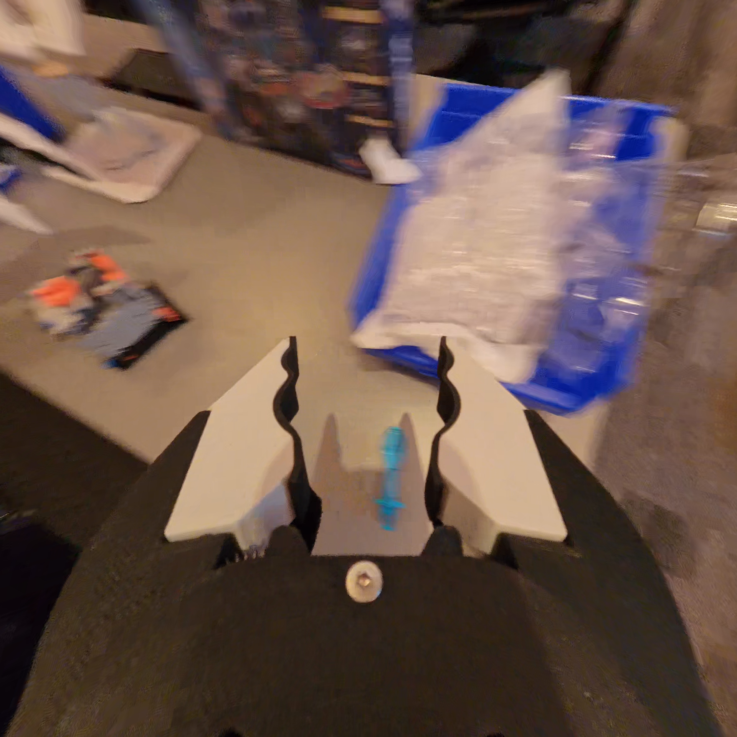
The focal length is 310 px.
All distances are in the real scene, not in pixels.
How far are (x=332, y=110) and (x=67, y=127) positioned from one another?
553 mm

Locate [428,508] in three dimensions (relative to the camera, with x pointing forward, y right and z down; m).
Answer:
(0.280, 0.054, 0.126)

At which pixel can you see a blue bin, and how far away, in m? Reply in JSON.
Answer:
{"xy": [598, 359], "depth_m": 0.240}

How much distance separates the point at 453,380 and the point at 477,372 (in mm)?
10

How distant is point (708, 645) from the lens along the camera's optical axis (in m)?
0.759

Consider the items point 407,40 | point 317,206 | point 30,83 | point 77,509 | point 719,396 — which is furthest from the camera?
point 719,396

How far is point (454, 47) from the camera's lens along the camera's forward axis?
5.169ft

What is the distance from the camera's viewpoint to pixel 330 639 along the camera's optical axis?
0.142 ft

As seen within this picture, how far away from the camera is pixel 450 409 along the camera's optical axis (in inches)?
3.98

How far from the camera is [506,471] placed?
0.238 ft

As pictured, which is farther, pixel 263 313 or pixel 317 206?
pixel 317 206

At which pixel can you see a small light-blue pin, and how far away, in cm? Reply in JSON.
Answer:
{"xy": [391, 476], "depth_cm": 30.8}

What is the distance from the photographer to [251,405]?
91mm

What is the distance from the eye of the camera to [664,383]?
96.9cm

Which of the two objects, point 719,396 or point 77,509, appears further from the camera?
point 719,396

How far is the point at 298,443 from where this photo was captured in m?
0.079

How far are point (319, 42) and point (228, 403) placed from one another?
1.267 ft

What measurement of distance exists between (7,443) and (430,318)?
19.41 inches

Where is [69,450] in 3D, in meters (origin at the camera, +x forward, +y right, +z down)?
(0.345, -0.333, 0.091)

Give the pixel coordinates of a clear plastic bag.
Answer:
(490, 247)
